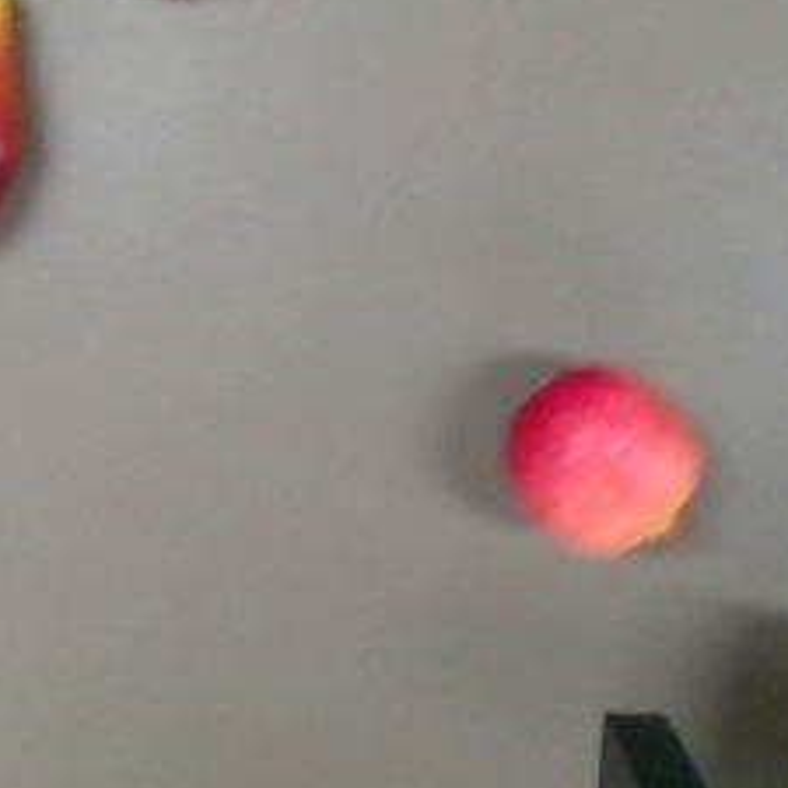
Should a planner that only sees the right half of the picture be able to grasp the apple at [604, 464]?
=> Yes
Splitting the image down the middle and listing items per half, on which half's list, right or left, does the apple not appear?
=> Left
